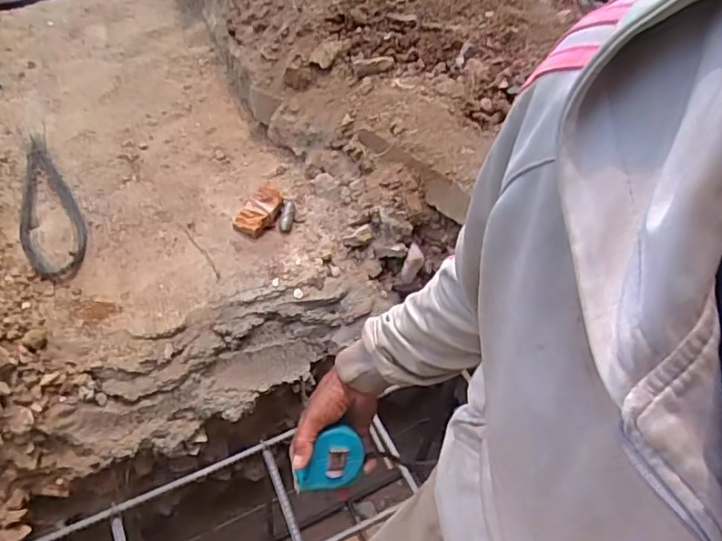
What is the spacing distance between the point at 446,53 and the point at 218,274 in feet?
2.214

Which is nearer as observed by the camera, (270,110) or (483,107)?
(483,107)

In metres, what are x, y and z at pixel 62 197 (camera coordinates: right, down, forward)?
(-0.589, -0.144, 1.126)

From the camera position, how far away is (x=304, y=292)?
3.482 ft

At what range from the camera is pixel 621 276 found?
0.709 feet

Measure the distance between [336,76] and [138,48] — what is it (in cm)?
67.9

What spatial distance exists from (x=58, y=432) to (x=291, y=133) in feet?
2.394

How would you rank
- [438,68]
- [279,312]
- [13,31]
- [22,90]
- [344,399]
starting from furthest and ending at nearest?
[13,31] → [22,90] → [438,68] → [279,312] → [344,399]

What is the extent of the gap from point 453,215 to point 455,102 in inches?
9.24

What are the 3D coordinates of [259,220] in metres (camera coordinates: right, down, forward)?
(-0.198, -0.097, 1.104)

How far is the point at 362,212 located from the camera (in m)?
1.126

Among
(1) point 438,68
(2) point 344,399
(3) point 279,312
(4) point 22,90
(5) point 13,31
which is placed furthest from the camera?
(5) point 13,31

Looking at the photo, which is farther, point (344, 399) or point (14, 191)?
point (14, 191)

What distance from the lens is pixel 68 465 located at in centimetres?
92.5

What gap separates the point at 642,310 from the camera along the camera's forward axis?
19.8cm

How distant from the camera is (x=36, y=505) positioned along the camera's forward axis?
0.932 meters

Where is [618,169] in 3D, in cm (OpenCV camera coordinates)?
(10.0, -3.9, 22.2)

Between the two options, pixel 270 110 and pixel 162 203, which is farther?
pixel 270 110

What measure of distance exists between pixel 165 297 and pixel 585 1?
1.102 m

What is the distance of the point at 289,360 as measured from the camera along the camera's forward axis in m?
1.074

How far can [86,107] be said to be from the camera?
1341mm

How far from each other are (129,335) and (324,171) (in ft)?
1.633

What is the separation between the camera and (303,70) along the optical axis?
4.064 feet
